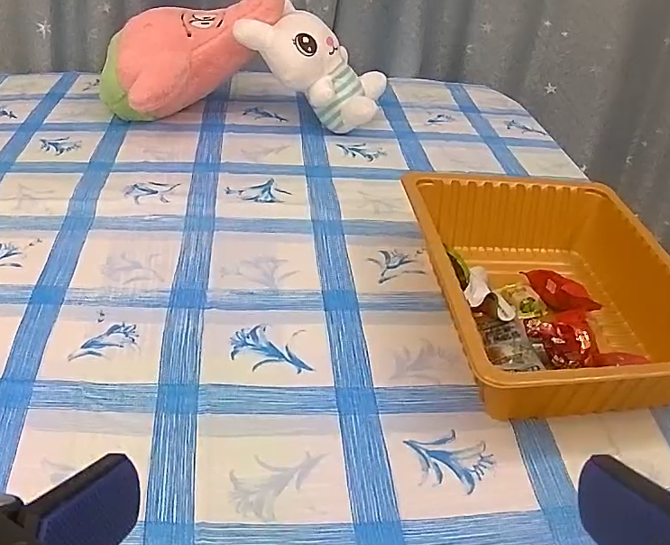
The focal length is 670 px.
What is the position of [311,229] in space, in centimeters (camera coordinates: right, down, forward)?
(-2.2, -3.9, 61.4)

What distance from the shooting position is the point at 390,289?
0.55 metres

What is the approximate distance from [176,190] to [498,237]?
1.027 ft

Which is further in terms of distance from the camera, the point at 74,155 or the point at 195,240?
the point at 74,155

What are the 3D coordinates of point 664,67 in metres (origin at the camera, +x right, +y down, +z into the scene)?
(0.614, -0.392, 1.120)

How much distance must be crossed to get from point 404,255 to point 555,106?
0.65 meters

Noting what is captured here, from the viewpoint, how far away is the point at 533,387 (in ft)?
1.33

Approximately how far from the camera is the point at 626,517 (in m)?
0.11

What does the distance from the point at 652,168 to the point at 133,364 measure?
45.42 inches

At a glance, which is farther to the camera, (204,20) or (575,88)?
(575,88)

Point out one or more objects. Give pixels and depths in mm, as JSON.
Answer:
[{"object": "blue-checked table", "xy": [162, 304], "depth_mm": 510}, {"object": "orange plastic tray", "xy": [634, 280], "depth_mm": 541}, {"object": "white bunny plush", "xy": [320, 65], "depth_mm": 739}, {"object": "pink plush", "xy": [176, 65], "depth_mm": 722}]

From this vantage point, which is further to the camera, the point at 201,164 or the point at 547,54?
the point at 547,54

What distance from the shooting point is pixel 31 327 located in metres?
0.47

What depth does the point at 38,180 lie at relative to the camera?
0.65 metres

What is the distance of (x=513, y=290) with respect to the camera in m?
0.54

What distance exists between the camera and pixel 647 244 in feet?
1.75

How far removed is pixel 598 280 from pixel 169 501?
16.78 inches

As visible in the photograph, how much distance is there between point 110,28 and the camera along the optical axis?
94.0 centimetres
